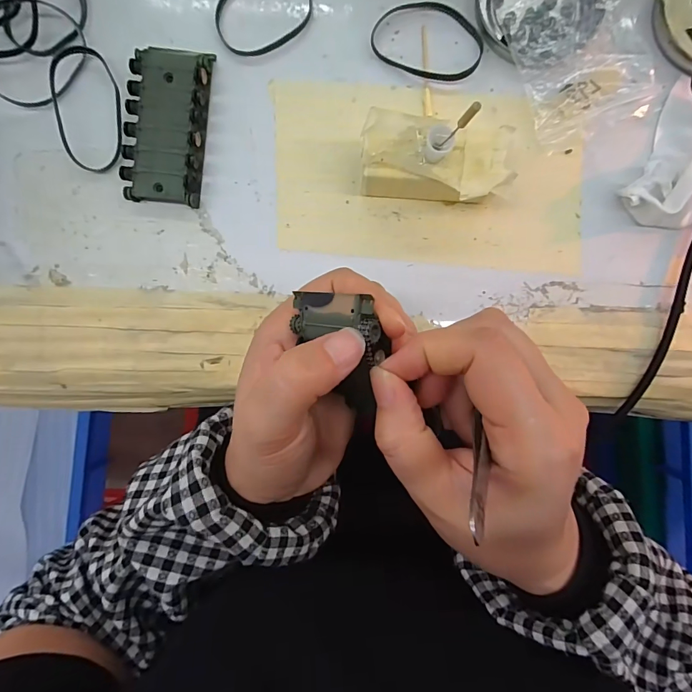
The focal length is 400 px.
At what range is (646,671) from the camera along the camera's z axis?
0.215m

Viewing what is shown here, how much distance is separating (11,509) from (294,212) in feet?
1.914

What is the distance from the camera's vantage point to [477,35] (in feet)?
0.798

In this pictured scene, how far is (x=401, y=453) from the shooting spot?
151mm

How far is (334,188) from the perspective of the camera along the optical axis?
25.1 centimetres

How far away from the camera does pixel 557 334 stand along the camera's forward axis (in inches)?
9.81

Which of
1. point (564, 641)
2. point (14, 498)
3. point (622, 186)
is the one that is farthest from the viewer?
point (14, 498)

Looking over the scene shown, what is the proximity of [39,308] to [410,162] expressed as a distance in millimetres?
241

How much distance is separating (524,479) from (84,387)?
255 mm

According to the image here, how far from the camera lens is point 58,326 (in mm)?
252

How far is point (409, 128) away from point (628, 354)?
193 mm

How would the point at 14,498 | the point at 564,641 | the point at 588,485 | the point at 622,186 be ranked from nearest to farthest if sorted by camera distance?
the point at 564,641, the point at 588,485, the point at 622,186, the point at 14,498

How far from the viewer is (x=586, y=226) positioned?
247 mm

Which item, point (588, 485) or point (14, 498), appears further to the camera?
point (14, 498)

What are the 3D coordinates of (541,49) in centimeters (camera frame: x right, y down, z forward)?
(12.0, -18.1, 23.3)

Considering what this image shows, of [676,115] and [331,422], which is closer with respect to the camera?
[331,422]

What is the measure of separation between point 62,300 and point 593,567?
12.92 inches

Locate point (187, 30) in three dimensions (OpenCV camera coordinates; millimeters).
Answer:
(-99, -199, 249)

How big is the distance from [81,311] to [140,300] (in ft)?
0.116

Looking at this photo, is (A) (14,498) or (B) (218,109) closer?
(B) (218,109)

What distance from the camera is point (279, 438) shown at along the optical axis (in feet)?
0.505

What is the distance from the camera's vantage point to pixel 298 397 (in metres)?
0.144

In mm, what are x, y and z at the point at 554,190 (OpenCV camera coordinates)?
(134, -99, 247)
